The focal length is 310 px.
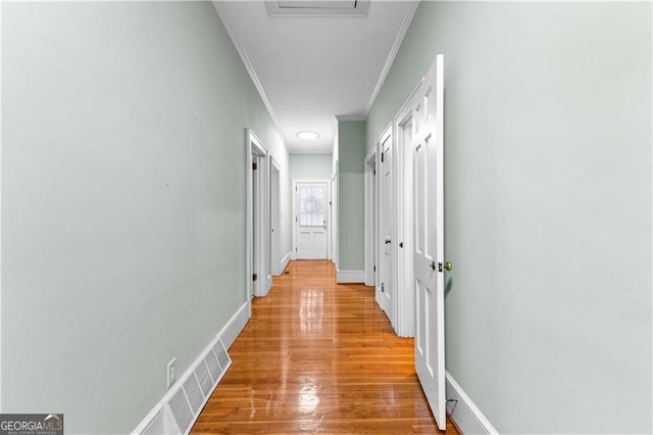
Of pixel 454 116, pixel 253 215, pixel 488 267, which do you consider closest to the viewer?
pixel 488 267

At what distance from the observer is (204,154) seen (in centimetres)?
216

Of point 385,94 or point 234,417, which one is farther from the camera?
point 385,94

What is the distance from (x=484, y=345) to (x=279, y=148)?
16.4ft

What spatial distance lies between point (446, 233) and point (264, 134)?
10.5ft

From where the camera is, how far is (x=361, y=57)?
315 centimetres

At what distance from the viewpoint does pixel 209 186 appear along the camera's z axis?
2260 millimetres

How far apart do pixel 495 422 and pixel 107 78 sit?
2.12m

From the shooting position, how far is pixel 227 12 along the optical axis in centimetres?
241

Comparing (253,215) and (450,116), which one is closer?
(450,116)

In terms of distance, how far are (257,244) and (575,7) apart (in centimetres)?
381

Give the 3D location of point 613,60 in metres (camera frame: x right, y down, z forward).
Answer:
(0.75, -0.41, 0.81)

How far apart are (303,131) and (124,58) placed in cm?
469

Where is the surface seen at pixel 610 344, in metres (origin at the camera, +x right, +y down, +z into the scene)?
(0.75, 0.34, 0.83)

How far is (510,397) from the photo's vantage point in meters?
1.25

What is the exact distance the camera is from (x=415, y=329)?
222 cm

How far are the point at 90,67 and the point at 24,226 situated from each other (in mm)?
606

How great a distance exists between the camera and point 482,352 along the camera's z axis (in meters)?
1.47

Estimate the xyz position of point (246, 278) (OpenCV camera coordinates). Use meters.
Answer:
(-0.84, 0.64, 3.28)

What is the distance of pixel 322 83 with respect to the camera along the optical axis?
3.76 m

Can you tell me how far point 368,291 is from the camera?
15.3ft

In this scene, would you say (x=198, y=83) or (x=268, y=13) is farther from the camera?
(x=268, y=13)

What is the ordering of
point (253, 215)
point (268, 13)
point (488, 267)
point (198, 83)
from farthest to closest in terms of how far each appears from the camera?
point (253, 215) → point (268, 13) → point (198, 83) → point (488, 267)
